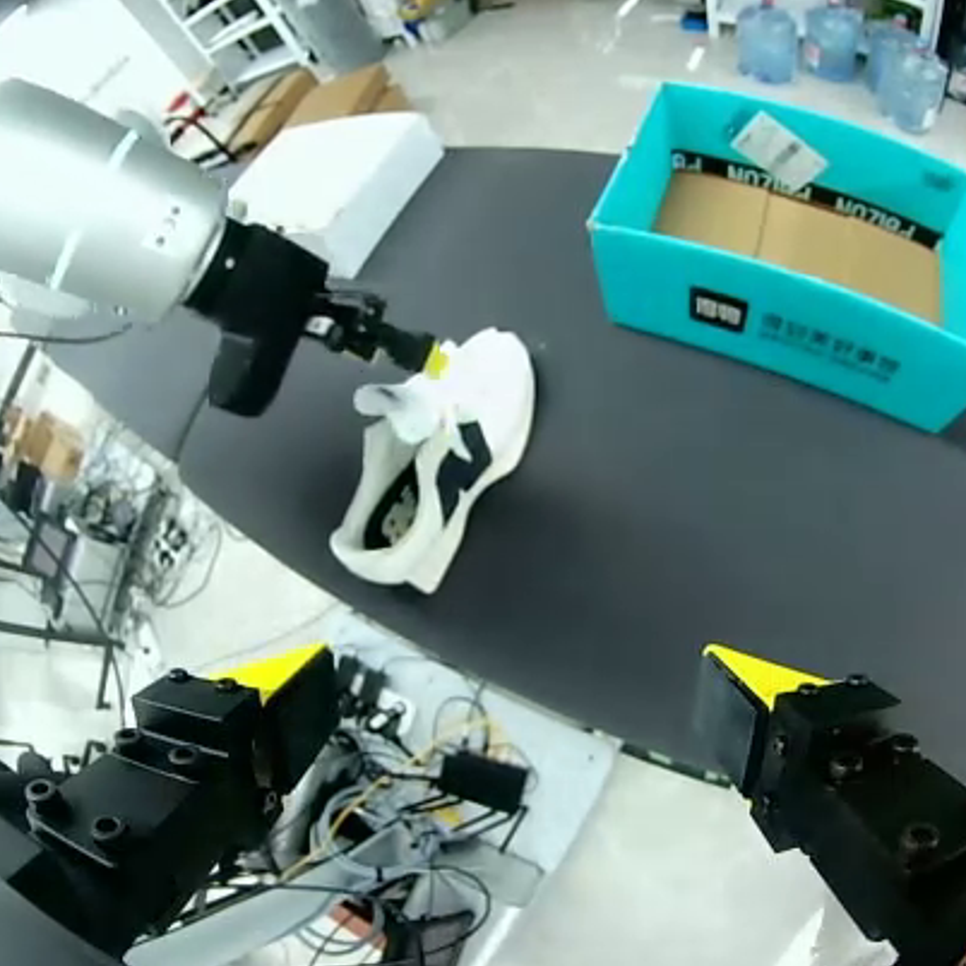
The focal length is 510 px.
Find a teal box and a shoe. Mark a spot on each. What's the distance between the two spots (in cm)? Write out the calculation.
Teal box: at (791, 323), depth ≈ 39.8 cm
Shoe: at (450, 431), depth ≈ 46.2 cm
Offset across the image ≈ 32.3 cm
Depth offset = 46.2 - 39.8 = 6.4 cm
Straight-line distance = √(offset across the image² + depth offset²) = √(32.3² + 6.4²) = 32.9 cm
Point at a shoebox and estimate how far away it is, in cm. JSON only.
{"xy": [332, 183], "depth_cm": 64.3}
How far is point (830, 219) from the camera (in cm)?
51.1
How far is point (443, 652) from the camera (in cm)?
49.2
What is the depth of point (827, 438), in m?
0.451
